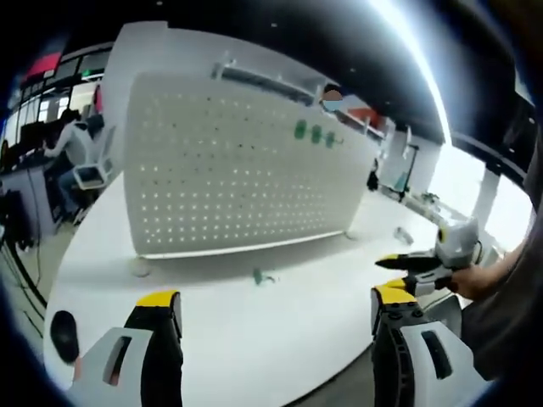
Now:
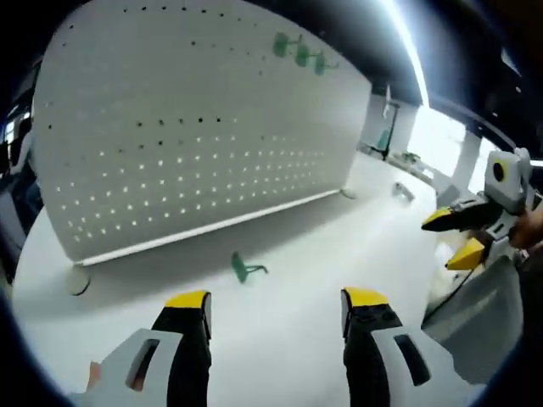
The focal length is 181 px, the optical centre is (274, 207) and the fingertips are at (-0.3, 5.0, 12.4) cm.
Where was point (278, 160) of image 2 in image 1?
[292, 209]
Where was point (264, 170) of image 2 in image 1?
[281, 215]
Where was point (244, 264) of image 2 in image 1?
[261, 274]
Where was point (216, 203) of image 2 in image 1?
[241, 234]
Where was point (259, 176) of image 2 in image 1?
[277, 219]
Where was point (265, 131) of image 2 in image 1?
[284, 186]
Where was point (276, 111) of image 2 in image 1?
[293, 176]
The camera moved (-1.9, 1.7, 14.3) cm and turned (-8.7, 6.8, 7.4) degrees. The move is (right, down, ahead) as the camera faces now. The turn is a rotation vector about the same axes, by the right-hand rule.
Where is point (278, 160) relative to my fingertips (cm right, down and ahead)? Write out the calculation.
Match in image 1: (292, 209)
Lens distortion: too large to triangulate
Depth by eye ~ 31.8 cm
Right of the camera ~ 0.8 cm
Down from the camera ~ -8.4 cm
Offset = (right, down, depth) - fingertips = (0.8, -8.4, 31.8) - (-0.3, 5.0, 12.4) = (1.1, -13.4, 19.4) cm
Would closing now pinch that exact spot? no
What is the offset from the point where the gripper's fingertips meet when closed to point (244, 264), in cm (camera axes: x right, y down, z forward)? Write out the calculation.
Match in image 1: (261, 274)
Lens distortion: too large to triangulate
Depth by eye ~ 24.3 cm
Right of the camera ~ -4.2 cm
Down from the camera ~ 8.0 cm
Offset = (right, down, depth) - fingertips = (-4.2, 8.0, 24.3) - (-0.3, 5.0, 12.4) = (-3.9, 3.0, 11.9) cm
Would closing now pinch that exact spot? no
